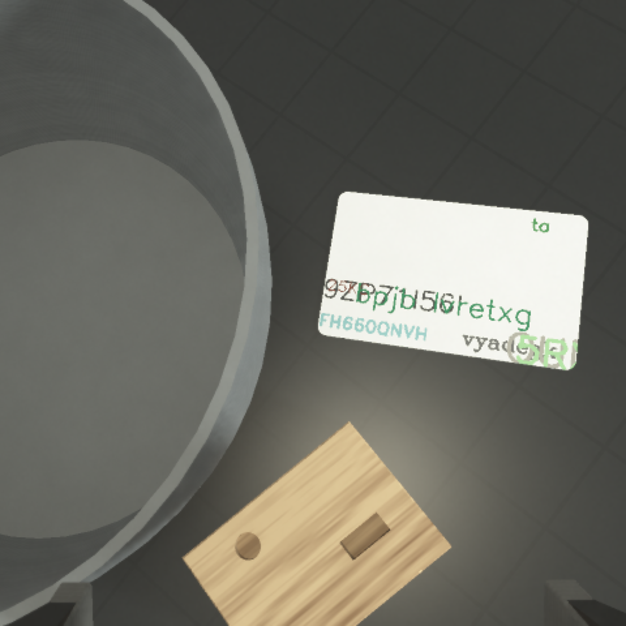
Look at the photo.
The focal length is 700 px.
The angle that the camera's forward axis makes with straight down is 14 degrees.
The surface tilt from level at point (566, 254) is 0 degrees.
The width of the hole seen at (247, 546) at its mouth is 8 millimetres.
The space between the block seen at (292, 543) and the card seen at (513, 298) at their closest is 30 millimetres.
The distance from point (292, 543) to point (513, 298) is 110 millimetres.
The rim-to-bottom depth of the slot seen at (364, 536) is 7 millimetres.
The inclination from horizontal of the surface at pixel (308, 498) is 0 degrees.
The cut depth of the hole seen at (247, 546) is 3 millimetres.
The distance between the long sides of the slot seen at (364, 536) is 6 millimetres.
